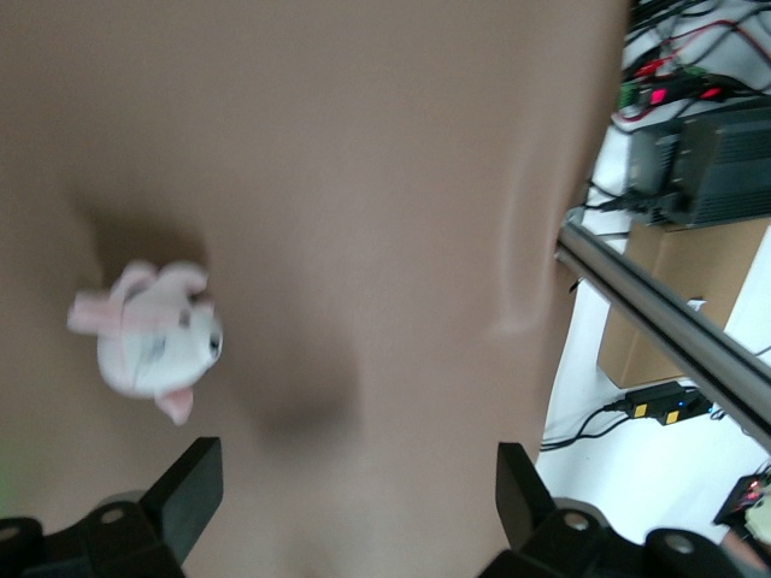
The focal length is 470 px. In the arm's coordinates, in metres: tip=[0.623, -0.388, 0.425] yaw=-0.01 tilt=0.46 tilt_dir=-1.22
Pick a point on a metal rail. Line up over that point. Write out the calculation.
Metal rail: at (651, 325)
Going straight down, the gripper lands at: (314, 171)
Error right in the image ≈ 0.336 m
Error up in the image ≈ -0.142 m
Image right, in the arm's axes = (cos(yaw), sin(yaw)) = (cos(-0.01), sin(-0.01)) = (1.000, -0.010)
Image up, in the arm's axes = (-sin(yaw), cos(yaw)) = (0.010, 1.000)
Move = error right * image right + error up * image up = 0.336 * (1.000, -0.010) + (-0.142) * (0.010, 1.000) = (0.335, -0.145) m
Goal = tip + move = (0.623, -0.388) + (0.335, -0.145) = (0.958, -0.533) m
Distance to move = sqrt(0.335^2 + (-0.145)^2) = 0.365 m
Already lined up (within 0.02 m)? 0.365 >= 0.02, so no
